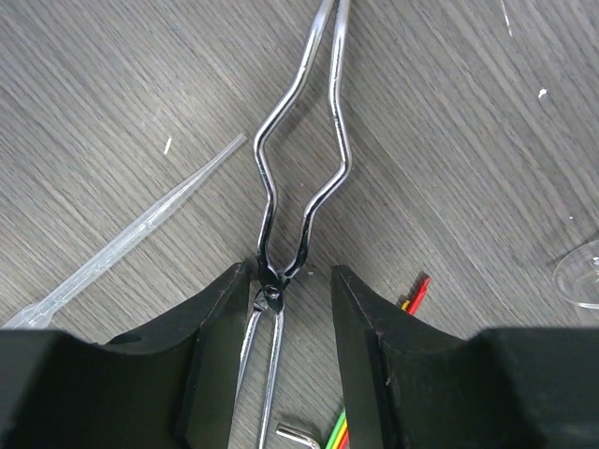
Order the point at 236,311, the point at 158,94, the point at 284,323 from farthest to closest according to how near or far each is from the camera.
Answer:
the point at 284,323 → the point at 158,94 → the point at 236,311

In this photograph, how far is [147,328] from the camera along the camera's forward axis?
0.082 meters

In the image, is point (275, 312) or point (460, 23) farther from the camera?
point (275, 312)

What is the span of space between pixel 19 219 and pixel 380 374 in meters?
0.161

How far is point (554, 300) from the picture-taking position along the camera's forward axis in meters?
0.150

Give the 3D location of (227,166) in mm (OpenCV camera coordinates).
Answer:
(-26, -24, 141)

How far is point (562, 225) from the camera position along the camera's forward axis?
141mm

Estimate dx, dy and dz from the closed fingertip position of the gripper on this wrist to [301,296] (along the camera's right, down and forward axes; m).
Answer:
(0.005, 0.011, 0.006)

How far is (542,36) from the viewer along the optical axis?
124mm

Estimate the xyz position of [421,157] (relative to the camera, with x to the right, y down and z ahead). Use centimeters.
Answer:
(4.8, -2.7, 13.7)

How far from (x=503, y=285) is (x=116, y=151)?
0.164m

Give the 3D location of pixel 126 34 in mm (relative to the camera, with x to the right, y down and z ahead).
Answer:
(-60, -70, 130)

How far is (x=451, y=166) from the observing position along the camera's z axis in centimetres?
13.7

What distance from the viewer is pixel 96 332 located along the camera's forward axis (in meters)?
0.165

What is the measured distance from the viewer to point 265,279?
149mm

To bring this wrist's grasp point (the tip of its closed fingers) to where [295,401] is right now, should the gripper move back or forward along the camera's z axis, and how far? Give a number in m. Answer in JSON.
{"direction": "forward", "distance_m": 0.020}

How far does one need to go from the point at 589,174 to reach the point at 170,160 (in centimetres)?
15.8

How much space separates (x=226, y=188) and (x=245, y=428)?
0.116 meters

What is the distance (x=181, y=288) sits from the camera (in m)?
0.157

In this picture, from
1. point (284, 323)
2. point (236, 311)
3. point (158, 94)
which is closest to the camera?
point (236, 311)

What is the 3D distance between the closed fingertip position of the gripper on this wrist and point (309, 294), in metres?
0.014

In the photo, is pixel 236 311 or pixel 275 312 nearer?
pixel 236 311

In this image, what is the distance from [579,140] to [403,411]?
0.130 metres

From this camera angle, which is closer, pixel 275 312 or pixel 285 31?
pixel 285 31

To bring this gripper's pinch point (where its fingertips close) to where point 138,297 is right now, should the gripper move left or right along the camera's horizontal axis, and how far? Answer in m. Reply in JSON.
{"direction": "left", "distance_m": 0.065}

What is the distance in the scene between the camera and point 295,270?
15.0 cm

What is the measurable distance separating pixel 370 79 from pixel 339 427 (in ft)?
0.496
